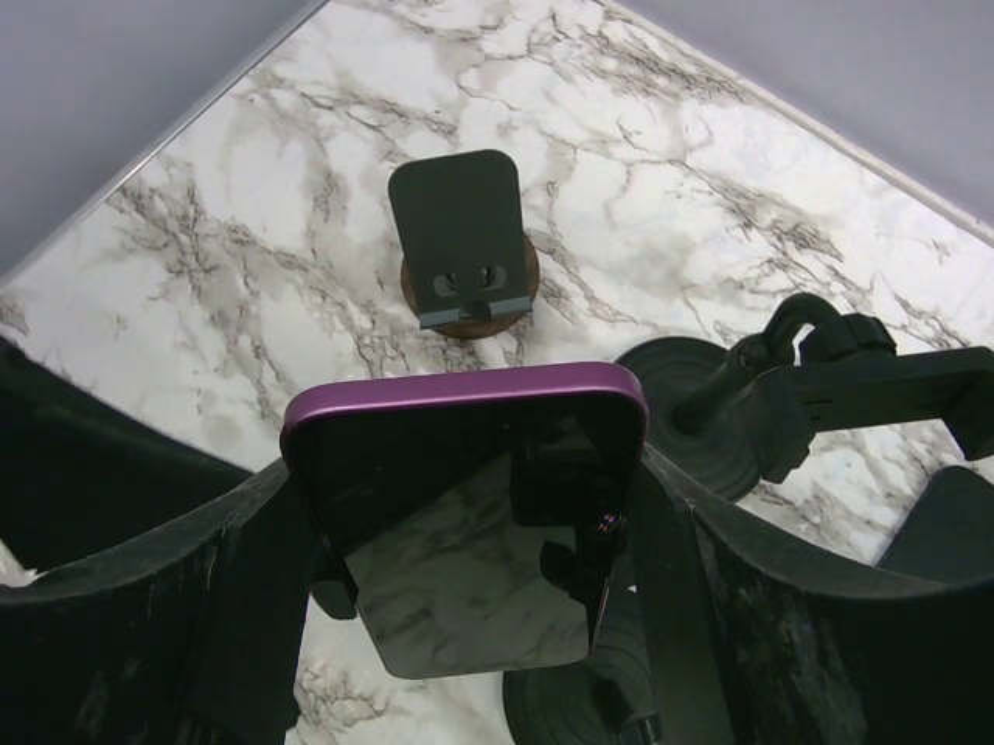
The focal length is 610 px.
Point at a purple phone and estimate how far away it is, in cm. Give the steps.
Location: (463, 492)
Edge pixels: (325, 535), (623, 509)
Apparent size = √((623 − 325)² + (535 − 509)²) = 299 px
Actual size ≈ 6.6 cm
Distance from the camera = focal length × actual size / apparent size = 610 × 6.6 / 299 = 13.5 cm
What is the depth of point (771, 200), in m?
0.425
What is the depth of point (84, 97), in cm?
44.0
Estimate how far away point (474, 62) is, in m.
0.468
